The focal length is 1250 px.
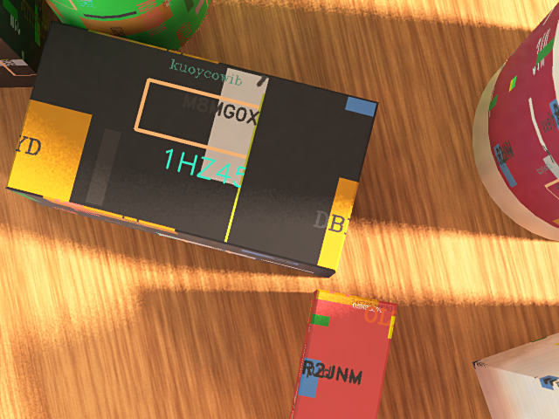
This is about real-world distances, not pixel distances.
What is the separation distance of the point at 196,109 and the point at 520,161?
11.7cm

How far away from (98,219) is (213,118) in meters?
0.09

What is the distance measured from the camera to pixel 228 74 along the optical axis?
45.4cm

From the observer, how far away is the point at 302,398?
17.59 inches

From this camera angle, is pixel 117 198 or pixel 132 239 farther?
pixel 132 239

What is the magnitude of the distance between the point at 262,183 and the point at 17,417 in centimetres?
15.4

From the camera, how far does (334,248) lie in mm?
449

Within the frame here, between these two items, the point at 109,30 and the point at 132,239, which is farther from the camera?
the point at 132,239

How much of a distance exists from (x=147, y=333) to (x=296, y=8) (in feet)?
0.49

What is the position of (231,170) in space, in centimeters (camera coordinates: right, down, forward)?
(-1.7, -1.4, 45.1)

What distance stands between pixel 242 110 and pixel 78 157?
6.1 cm

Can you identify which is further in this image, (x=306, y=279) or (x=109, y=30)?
(x=306, y=279)

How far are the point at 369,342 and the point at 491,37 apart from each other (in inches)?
6.14

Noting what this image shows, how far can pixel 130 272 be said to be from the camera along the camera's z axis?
52.2 centimetres

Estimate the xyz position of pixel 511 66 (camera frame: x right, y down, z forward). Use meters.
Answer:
(0.084, -0.052, 0.454)

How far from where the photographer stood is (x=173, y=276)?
1.711 feet

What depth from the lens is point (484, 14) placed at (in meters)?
0.53

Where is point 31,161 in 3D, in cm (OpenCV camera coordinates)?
(-8.9, -1.7, 45.1)

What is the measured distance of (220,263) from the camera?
52.2cm

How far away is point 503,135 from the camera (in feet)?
1.50

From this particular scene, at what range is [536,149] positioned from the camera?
41.6 cm
